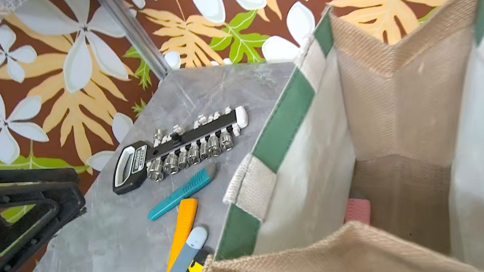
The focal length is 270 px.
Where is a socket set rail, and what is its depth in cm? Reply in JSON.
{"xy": [183, 149], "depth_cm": 57.7}
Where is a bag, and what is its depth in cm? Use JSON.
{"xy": [421, 123], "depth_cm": 32.5}
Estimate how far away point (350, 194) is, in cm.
39.9
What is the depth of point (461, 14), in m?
0.228
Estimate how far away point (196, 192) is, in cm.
52.2
